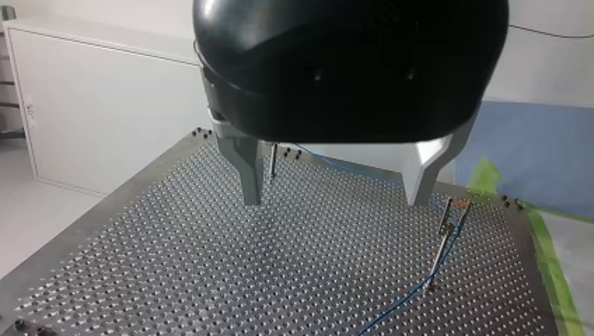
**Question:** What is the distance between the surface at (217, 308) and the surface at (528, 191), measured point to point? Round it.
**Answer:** 89 centimetres

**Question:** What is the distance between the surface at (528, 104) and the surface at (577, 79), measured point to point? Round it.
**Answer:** 24 centimetres

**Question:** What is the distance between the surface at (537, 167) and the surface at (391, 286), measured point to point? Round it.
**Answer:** 73 centimetres

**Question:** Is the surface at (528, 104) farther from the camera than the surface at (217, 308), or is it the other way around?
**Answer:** The surface at (528, 104)

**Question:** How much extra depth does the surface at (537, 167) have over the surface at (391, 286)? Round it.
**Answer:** 49 centimetres

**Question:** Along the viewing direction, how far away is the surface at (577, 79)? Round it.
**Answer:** 143 centimetres

